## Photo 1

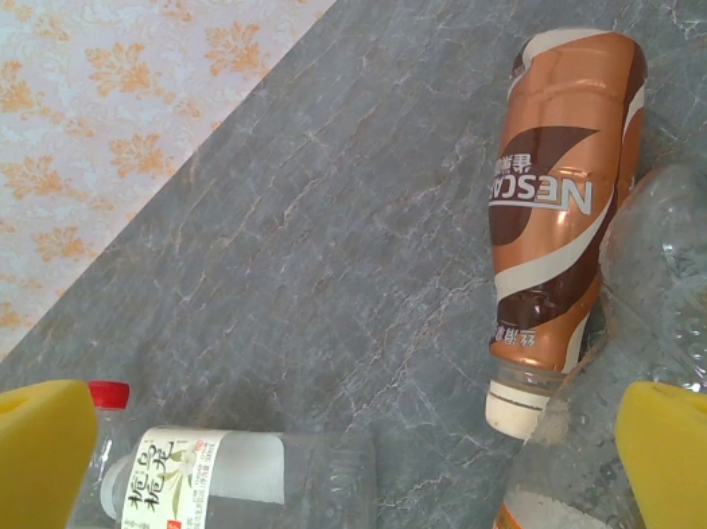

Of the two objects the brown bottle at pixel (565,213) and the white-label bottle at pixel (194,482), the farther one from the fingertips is the white-label bottle.
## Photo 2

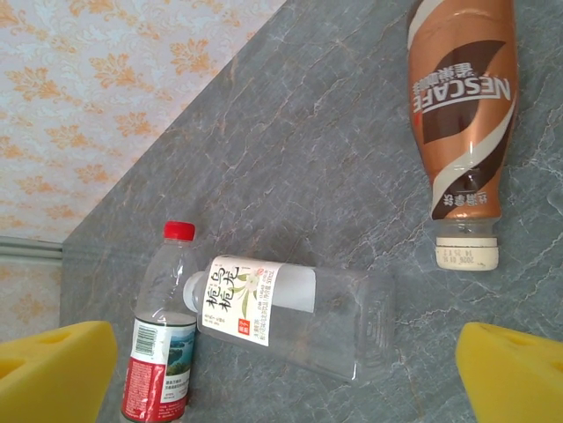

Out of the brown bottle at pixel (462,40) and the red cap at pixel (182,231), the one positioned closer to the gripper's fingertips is the brown bottle.
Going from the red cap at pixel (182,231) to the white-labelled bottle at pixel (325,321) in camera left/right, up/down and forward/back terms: 13.3 cm right, 4.7 cm down and 14.4 cm back.
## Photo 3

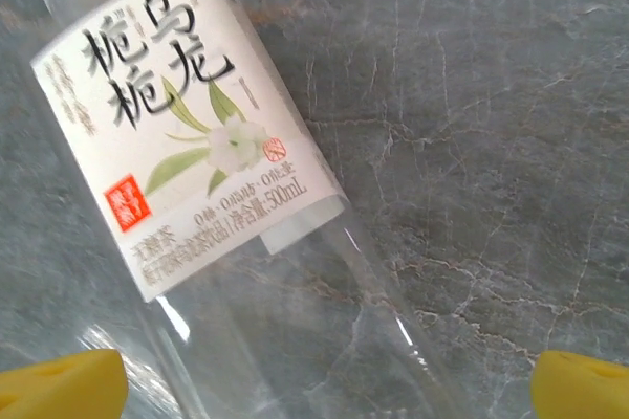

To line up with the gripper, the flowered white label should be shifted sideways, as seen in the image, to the right.
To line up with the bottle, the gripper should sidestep left.
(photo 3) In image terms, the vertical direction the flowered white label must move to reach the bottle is down.
